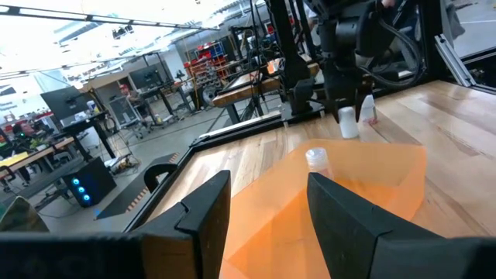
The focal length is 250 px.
TCP approach offset of the basket at column 380, row 177:
23.1 centimeters
fingertip-to-basket at column 380, row 177 lateral offset:
right by 18.0 centimeters
